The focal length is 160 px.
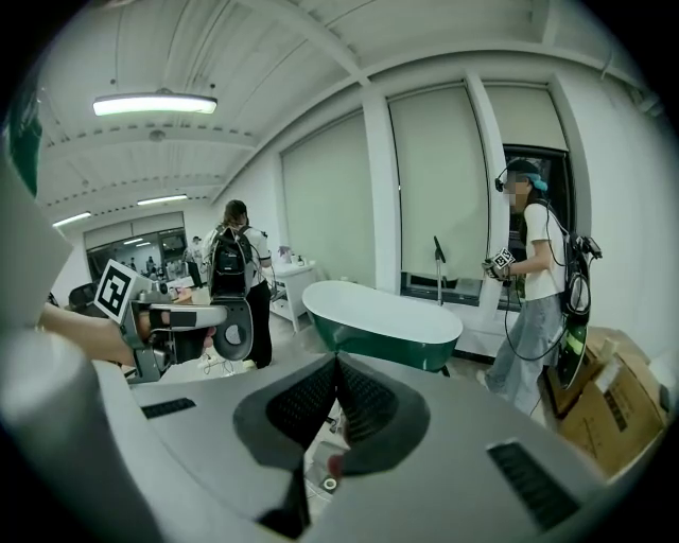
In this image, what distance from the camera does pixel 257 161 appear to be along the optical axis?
2.269 m

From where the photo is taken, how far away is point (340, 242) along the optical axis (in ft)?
6.200

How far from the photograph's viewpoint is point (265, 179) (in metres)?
2.224

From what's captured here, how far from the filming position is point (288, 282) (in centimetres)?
170.4

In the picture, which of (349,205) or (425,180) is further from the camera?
(349,205)

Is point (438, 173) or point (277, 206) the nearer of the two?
point (438, 173)

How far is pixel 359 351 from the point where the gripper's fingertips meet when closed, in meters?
1.060

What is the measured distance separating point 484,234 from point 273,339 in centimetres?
234.6

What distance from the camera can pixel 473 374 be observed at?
0.975 meters

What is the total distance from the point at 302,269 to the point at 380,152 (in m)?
1.457

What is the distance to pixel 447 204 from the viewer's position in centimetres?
115.4

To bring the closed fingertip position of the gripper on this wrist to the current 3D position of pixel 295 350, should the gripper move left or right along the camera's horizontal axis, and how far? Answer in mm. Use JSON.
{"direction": "left", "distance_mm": 468}

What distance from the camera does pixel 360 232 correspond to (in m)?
1.704

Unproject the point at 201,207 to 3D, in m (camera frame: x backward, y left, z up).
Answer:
(-3.576, 4.080, 1.990)

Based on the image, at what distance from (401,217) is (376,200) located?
294 millimetres

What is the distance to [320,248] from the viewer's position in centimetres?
209.7

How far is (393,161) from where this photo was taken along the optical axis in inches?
48.51

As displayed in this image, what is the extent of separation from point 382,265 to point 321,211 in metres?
1.051

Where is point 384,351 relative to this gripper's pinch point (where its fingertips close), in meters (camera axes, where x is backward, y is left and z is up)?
(-0.838, -0.281, -0.429)

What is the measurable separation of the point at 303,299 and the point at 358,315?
52.2 centimetres

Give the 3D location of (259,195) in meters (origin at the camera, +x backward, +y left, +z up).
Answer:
(-2.417, 1.408, 1.377)

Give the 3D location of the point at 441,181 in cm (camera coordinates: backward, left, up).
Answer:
(-112.3, -85.7, 80.1)

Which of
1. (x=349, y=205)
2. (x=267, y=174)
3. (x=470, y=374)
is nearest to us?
(x=470, y=374)

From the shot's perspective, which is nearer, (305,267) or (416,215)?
(416,215)

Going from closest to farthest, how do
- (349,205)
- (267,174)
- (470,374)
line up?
(470,374) → (349,205) → (267,174)

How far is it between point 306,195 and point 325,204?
1.237 ft

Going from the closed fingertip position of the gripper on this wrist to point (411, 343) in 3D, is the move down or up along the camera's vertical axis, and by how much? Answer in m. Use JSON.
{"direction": "down", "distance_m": 0.337}
